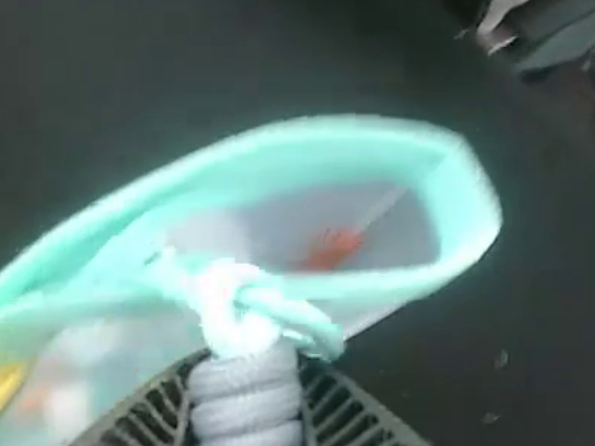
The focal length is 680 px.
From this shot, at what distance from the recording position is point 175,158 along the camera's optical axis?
1.352ft

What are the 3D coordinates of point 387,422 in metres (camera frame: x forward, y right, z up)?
(0.103, 0.014, -0.031)

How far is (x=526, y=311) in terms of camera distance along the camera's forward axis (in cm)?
41.3

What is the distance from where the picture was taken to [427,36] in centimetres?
49.6

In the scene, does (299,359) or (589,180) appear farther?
(589,180)

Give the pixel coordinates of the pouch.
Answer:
(279,216)

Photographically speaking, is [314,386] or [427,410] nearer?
[314,386]

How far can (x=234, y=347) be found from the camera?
11.4 cm

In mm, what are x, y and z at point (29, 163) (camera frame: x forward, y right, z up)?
(393, -152, 34)

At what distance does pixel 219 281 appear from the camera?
0.12 m

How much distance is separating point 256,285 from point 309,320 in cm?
1.1

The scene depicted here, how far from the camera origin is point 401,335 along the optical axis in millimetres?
389

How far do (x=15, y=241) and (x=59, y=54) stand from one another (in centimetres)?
12.8

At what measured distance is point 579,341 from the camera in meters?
0.41

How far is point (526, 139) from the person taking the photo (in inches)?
18.56

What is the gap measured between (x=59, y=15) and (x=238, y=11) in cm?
11.5

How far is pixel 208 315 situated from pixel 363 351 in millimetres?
272

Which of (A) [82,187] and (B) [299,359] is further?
(A) [82,187]
